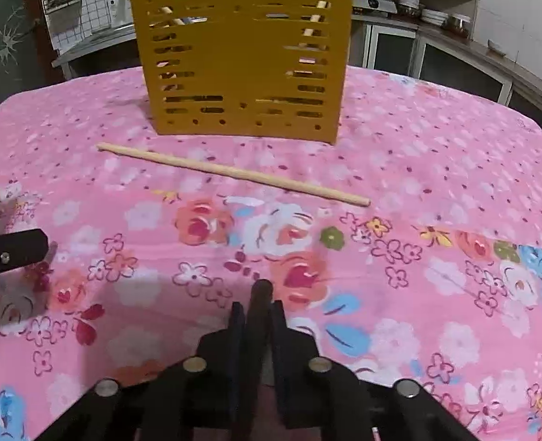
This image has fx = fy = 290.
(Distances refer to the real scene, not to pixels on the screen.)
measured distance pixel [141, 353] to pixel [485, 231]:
217 mm
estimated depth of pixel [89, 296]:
125 mm
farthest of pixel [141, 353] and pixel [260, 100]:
pixel [260, 100]
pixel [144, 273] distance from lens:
136 mm
